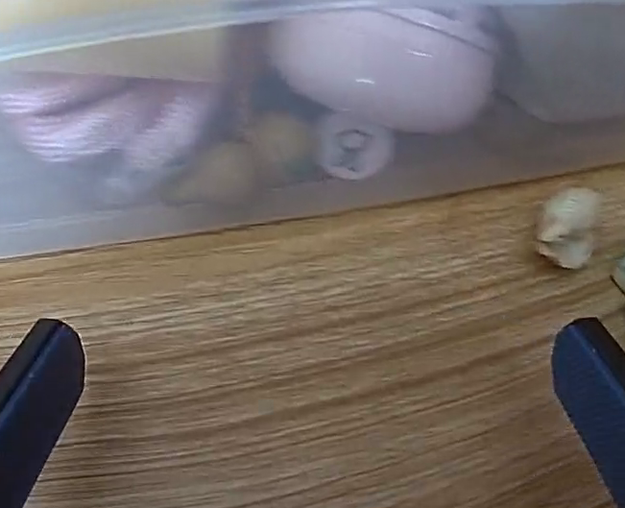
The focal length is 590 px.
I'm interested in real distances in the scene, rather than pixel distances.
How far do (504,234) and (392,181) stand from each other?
0.126 ft

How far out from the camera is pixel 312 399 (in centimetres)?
13.6

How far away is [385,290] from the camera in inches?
6.00

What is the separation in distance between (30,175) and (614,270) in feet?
0.513

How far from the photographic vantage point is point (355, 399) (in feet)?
0.450

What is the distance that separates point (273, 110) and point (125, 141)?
0.101 feet

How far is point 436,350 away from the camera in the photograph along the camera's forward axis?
0.145 m

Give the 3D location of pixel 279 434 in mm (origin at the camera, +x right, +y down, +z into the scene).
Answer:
(-7, 42, 132)

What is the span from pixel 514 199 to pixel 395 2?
93 millimetres

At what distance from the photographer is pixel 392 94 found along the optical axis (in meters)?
0.119

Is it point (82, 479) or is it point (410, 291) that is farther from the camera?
point (410, 291)

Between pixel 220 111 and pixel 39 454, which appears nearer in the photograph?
pixel 39 454

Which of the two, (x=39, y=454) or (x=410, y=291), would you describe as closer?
(x=39, y=454)

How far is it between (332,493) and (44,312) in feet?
0.272

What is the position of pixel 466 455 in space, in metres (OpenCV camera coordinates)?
(0.036, 0.048, 0.131)

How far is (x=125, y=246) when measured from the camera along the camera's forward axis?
0.500 feet

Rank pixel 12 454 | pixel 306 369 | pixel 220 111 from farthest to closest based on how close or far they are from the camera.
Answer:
pixel 306 369, pixel 220 111, pixel 12 454

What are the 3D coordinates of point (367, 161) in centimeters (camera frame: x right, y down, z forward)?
(1.3, -2.2, 14.2)

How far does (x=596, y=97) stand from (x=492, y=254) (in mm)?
51

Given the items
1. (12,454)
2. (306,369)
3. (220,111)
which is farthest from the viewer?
(306,369)

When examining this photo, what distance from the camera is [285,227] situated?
160 mm

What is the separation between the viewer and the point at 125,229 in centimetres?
14.5

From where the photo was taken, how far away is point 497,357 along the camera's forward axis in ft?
0.474
